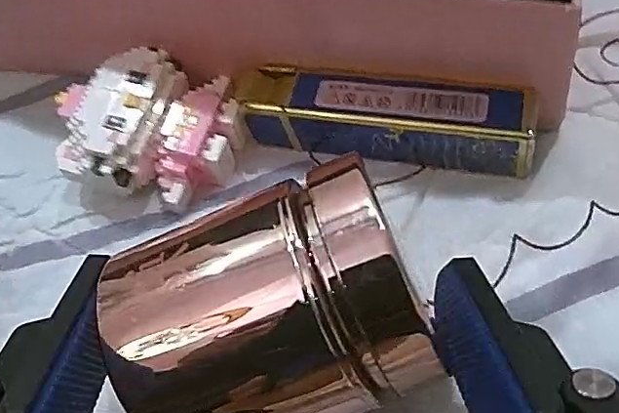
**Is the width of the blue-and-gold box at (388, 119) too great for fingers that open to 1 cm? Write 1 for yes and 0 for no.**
1

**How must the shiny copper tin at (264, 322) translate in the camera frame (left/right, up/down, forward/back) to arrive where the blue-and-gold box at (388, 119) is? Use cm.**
3.0 to the right, then 3.1 up, then 6.1 forward

